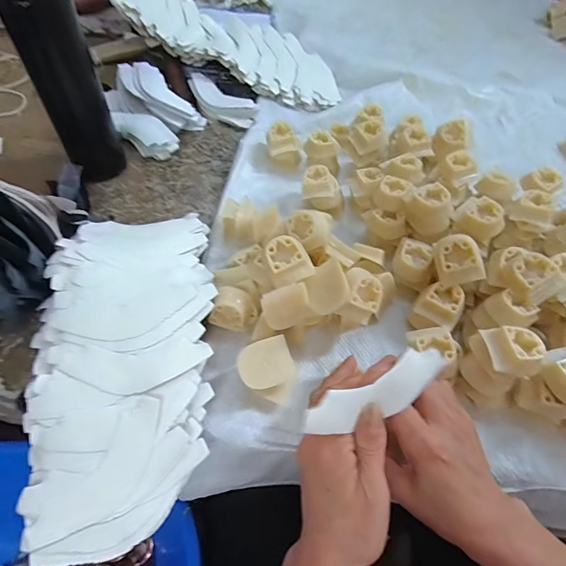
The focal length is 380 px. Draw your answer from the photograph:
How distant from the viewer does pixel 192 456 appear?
0.292m

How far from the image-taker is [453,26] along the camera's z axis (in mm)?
775

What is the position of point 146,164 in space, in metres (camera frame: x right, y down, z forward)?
(-0.182, -0.157, 0.506)

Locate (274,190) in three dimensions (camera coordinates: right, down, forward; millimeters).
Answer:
(-10, -120, 491)

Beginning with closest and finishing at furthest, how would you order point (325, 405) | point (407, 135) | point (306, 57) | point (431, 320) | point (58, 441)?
point (325, 405) → point (58, 441) → point (431, 320) → point (407, 135) → point (306, 57)

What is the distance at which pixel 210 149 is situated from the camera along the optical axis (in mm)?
531

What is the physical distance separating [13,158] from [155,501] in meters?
0.470

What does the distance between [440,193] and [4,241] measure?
421mm

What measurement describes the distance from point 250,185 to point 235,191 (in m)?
0.024

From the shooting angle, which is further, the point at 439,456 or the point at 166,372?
the point at 166,372

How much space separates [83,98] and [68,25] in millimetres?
70

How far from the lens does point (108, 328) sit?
1.042 ft

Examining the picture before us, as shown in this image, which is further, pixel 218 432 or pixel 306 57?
pixel 306 57

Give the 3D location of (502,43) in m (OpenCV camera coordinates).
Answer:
(0.433, -0.472, 0.749)

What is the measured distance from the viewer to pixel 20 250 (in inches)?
13.75

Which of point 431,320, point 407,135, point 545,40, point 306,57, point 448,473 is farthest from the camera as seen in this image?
point 545,40

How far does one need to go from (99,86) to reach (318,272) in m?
0.325

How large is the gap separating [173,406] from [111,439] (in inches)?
1.92

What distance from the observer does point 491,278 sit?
38.0 centimetres

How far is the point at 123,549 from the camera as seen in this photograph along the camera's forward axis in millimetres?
266

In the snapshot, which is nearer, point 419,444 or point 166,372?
point 419,444

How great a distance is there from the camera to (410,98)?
599 millimetres

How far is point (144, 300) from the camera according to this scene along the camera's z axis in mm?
333
